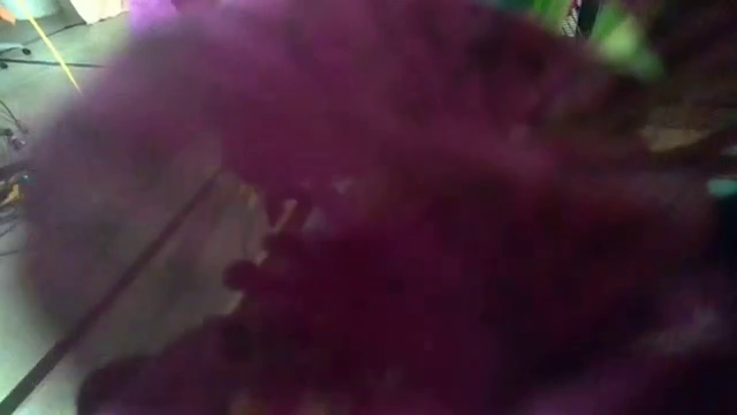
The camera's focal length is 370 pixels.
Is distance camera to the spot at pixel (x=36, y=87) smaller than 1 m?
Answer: No.
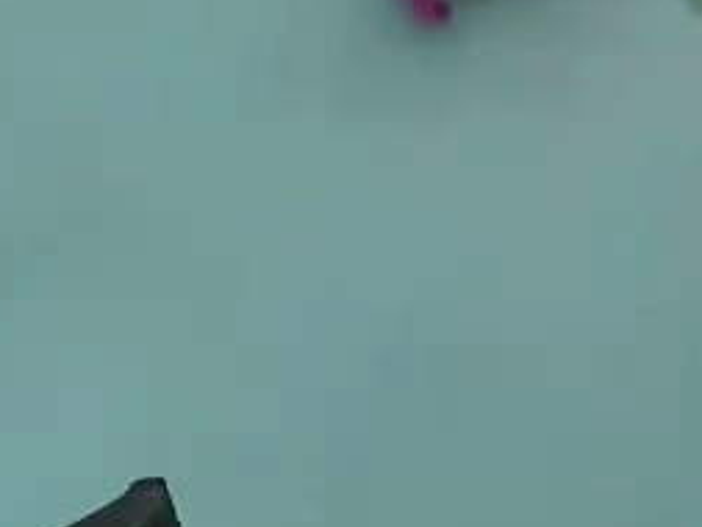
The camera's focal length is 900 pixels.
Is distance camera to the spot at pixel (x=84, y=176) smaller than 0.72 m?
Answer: Yes.
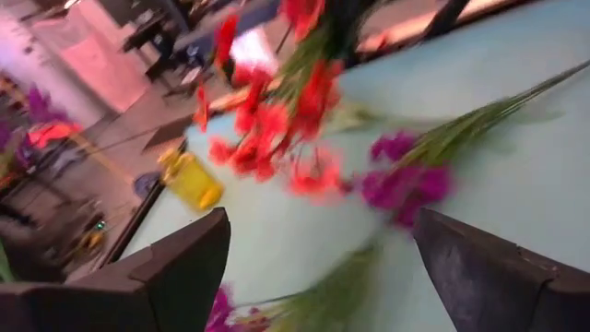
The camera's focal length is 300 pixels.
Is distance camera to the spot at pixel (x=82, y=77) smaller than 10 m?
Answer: Yes.
